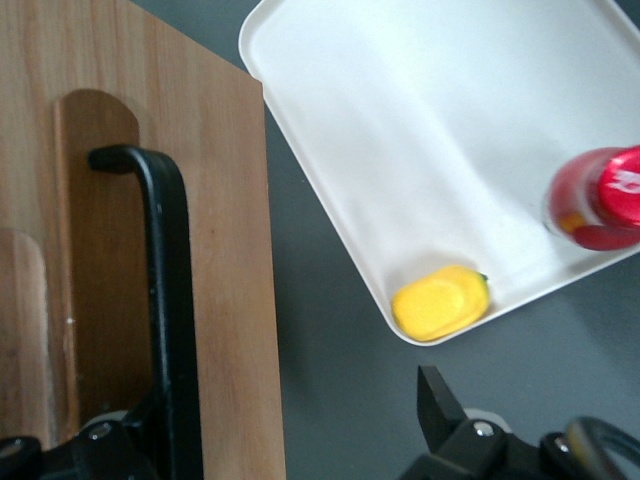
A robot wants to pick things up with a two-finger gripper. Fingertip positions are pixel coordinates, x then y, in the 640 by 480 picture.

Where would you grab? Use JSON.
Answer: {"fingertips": [[422, 262], [464, 338]]}

